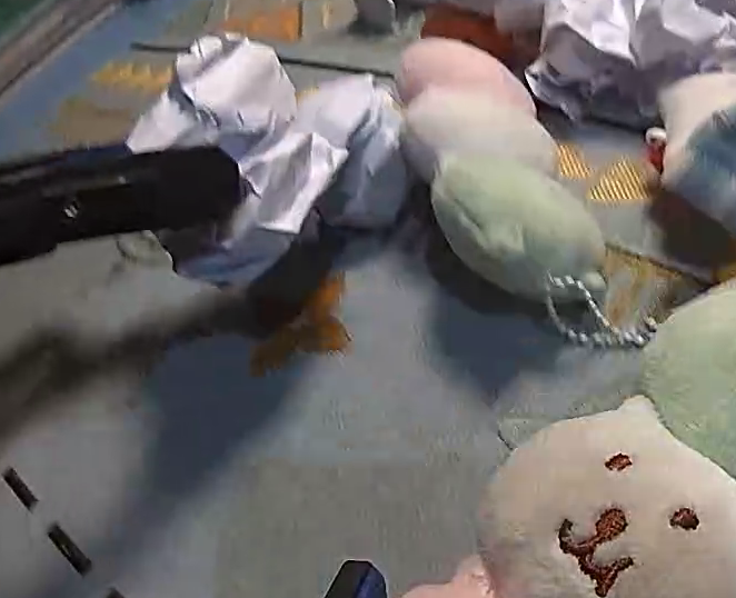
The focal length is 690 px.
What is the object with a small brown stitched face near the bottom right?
It is a soft plush toy with a pale, cream-colored head.
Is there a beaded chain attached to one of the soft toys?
Yes, there is.
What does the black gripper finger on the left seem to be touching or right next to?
Crumpled white paper
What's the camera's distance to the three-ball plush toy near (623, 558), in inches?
3.4 in.
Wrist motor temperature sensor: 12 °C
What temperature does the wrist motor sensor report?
12 °C
